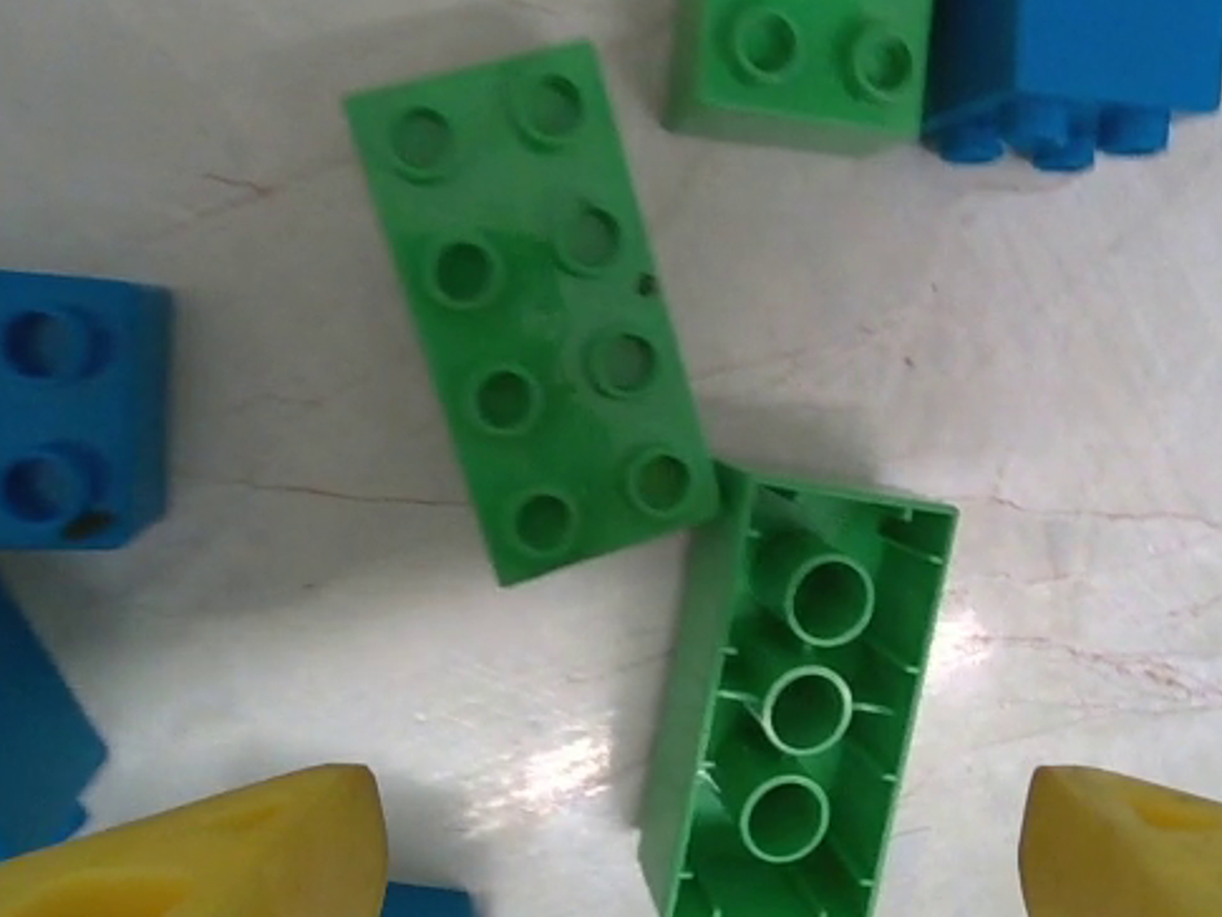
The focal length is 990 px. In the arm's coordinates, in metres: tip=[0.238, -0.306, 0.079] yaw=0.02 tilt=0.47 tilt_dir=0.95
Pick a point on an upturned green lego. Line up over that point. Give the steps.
Upturned green lego: at (792, 709)
Where the gripper would land: (587, 647)
Offset right in the image ≈ 0.028 m
Offset up in the image ≈ -0.008 m
Image right, in the arm's axes = (cos(yaw), sin(yaw)) = (cos(0.02), sin(0.02)) = (1.000, 0.020)
Image up, in the arm's axes = (-sin(yaw), cos(yaw)) = (-0.020, 1.000)
Move = offset right * image right + offset up * image up = 0.028 * (1.000, 0.020) + (-0.008) * (-0.020, 1.000) = (0.028, -0.007) m
New position = tip + move = (0.238, -0.306) + (0.028, -0.007) = (0.266, -0.313) m
Distance to move = sqrt(0.028^2 + (-0.007)^2) = 0.029 m
Lined up to begin with (within 0.02 m)? 0.029 >= 0.02, so no
